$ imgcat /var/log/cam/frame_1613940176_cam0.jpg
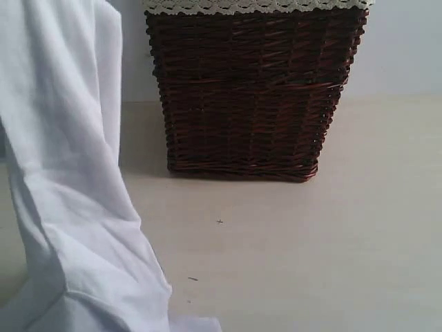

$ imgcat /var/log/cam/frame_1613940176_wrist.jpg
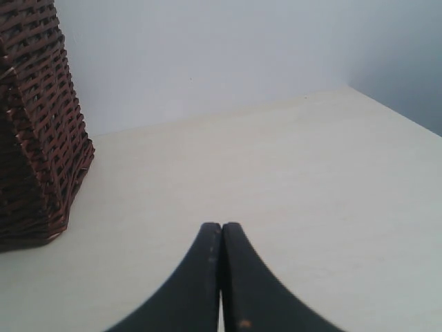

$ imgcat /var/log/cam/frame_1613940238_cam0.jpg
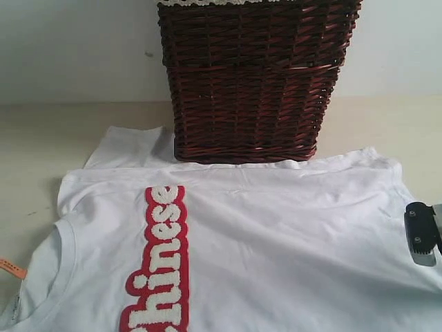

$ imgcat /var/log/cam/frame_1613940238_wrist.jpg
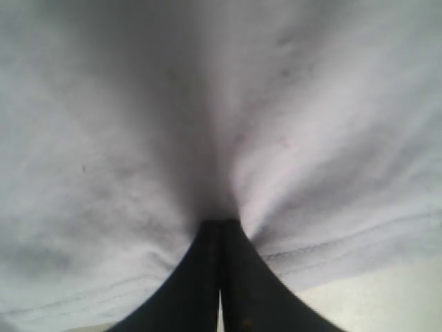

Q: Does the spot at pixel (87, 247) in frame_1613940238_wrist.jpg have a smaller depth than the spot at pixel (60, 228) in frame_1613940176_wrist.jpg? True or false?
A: true
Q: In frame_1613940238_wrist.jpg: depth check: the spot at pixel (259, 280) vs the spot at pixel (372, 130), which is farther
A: the spot at pixel (372, 130)
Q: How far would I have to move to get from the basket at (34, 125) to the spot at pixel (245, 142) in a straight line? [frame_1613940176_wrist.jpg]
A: 11.8in
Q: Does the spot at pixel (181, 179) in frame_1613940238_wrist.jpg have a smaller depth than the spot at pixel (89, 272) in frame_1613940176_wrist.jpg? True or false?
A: true
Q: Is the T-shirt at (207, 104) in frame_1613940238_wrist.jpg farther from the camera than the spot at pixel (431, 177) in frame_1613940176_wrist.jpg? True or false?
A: false
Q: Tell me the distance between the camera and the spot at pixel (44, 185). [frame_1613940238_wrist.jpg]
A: 4.4in
